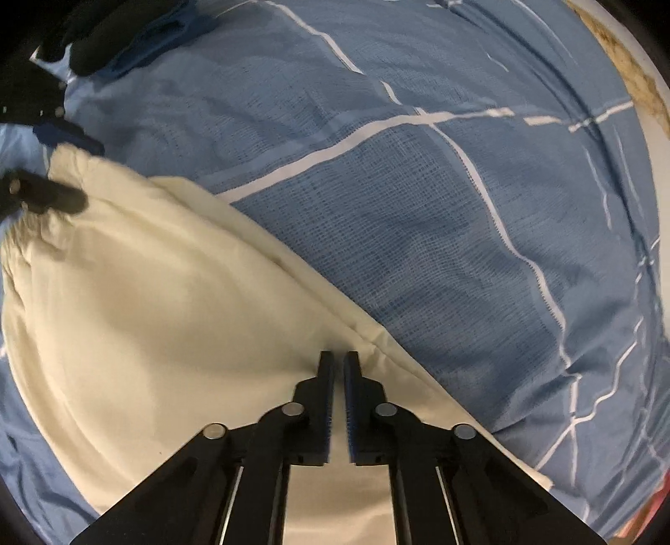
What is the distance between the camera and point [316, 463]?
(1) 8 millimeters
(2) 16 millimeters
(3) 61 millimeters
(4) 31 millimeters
(3) 61 millimeters
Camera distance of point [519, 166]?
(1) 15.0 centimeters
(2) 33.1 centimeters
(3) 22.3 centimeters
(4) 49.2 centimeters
(1) 15.0 centimeters
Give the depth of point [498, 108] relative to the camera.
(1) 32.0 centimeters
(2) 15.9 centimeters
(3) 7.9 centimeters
(2) 15.9 centimeters
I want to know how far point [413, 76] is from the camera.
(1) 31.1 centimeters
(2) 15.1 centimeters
(2) 15.1 centimeters
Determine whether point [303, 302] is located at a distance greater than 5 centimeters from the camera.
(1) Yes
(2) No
(1) Yes
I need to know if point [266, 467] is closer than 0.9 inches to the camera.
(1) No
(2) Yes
(1) No
